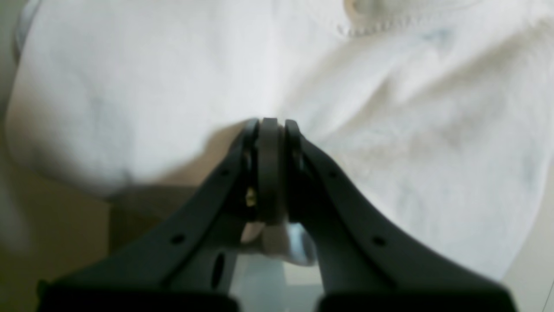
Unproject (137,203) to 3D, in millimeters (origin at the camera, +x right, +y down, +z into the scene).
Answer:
(-72, 24, 123)

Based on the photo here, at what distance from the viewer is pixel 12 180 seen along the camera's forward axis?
0.382 feet

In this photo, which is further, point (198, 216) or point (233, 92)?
point (233, 92)

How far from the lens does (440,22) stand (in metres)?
0.16

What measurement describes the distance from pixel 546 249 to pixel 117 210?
302 millimetres

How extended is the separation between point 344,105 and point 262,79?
0.05 meters

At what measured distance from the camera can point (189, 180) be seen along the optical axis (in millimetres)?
118

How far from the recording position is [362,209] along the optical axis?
66mm

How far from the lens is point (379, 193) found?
136mm

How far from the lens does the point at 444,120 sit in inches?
5.91

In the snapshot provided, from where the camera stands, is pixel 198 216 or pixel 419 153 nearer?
pixel 198 216

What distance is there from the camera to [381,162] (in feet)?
0.46

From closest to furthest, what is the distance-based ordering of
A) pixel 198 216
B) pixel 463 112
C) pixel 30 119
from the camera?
pixel 198 216 < pixel 30 119 < pixel 463 112

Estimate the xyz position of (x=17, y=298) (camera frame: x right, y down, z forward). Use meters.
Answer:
(-0.130, 0.071, 0.115)

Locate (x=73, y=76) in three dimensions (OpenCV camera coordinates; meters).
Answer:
(-0.099, -0.039, 0.114)

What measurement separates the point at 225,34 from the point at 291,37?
4.0 cm

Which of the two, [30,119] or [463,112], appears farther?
[463,112]

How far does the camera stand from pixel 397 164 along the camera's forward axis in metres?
0.14

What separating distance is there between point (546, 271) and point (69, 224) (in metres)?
0.33

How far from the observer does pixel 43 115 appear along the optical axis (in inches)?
4.29

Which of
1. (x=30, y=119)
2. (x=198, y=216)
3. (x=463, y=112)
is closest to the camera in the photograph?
(x=198, y=216)

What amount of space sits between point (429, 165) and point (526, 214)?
0.334 ft
